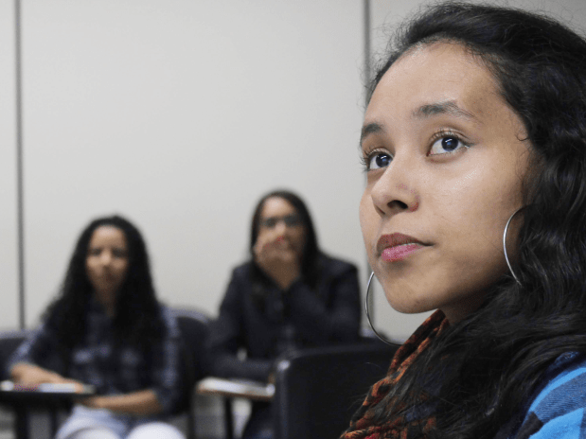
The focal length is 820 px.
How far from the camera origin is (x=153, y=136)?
4.05m

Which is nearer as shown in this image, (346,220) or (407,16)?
(407,16)

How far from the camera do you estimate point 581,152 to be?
0.61m

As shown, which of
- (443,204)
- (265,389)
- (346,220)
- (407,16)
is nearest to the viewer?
(443,204)

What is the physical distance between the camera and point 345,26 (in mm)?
4039

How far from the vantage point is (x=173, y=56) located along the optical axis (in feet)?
13.4

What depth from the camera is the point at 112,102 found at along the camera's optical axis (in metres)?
4.06

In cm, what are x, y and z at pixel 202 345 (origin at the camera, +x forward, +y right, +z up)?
(347, -38, -53)

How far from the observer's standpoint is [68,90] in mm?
4059

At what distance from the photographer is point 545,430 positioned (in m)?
0.46

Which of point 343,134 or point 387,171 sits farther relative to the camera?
point 343,134

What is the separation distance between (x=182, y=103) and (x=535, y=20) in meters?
3.49

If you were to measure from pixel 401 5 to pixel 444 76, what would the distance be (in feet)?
11.5

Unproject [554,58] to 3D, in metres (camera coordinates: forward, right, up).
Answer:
(0.66, 0.21, 0.13)

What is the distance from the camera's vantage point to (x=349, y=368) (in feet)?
6.33

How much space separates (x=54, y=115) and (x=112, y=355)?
147cm

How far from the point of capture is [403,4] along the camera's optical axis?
401 centimetres

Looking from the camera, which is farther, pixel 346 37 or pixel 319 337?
pixel 346 37

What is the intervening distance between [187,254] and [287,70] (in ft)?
3.35

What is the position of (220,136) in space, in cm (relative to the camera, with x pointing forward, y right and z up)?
(404, -35, 40)

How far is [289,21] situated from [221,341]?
1.76m

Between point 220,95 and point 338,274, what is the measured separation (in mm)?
1431

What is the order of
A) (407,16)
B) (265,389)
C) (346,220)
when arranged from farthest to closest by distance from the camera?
(346,220) > (265,389) > (407,16)
